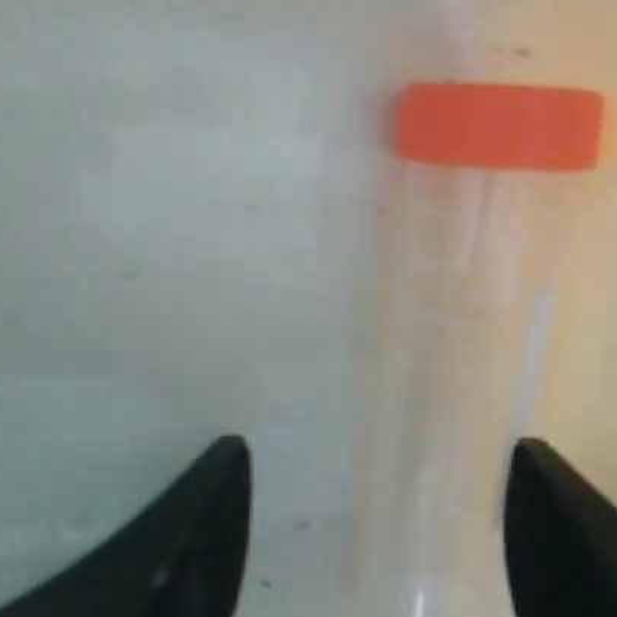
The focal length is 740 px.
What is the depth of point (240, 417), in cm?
13.0
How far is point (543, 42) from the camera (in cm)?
13.0
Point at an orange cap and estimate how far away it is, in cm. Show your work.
Position in the image: (451, 122)
Edges: (396, 120), (599, 132)
Size in pixels = sqrt((599 - 396)^2 + (132 - 120)^2) = 203 px
True size: about 3.3 cm
Distance = focal length * true size / size in pixels = 740 * 3.3 / 203 = 12.0 cm
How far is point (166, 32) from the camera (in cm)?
11.2
